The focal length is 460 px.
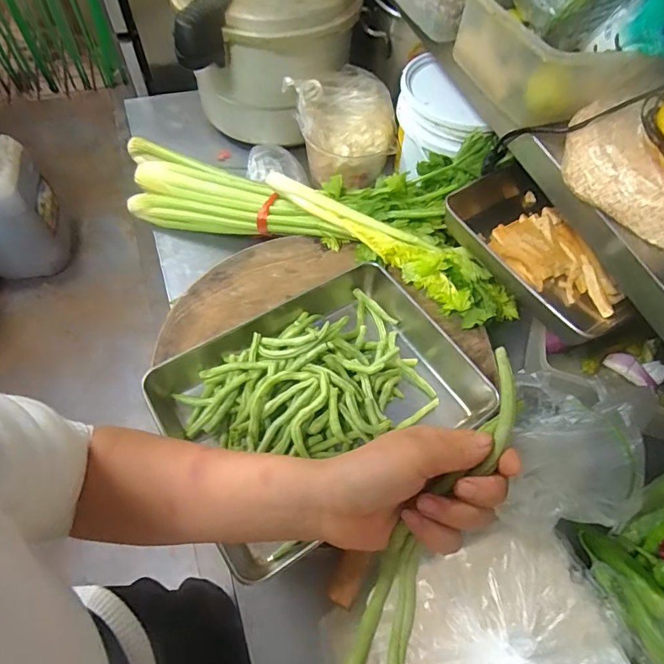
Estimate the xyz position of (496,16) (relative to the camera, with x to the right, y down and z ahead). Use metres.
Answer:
(0.189, -0.360, 0.524)

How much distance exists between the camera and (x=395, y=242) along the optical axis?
2.231ft

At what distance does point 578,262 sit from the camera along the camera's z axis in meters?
0.61

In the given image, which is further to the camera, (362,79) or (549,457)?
(362,79)

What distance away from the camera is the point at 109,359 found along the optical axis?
53.42 inches

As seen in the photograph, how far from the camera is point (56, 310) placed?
1534 millimetres

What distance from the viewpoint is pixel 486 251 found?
63.0cm

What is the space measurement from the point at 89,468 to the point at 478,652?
1.298ft

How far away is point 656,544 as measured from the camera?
48.0 centimetres

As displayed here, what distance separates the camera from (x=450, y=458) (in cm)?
28.8

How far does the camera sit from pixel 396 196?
69.7cm

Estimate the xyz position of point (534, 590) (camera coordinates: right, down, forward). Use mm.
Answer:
(212, 272, 468)

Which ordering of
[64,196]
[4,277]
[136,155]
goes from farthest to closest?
1. [64,196]
2. [4,277]
3. [136,155]

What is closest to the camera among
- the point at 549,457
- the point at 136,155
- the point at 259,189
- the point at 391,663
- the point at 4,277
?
the point at 391,663

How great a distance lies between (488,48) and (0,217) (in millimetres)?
1420

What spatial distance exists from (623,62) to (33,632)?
0.71 metres

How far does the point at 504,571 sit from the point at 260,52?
2.682 ft

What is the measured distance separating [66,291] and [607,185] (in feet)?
5.37

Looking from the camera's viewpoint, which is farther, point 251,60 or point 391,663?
point 251,60

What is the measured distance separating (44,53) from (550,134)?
8.426ft

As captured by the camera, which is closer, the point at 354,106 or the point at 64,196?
the point at 354,106

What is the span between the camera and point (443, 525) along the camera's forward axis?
0.943 ft

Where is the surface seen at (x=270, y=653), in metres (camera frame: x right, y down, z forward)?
(-0.070, 0.370, 0.518)
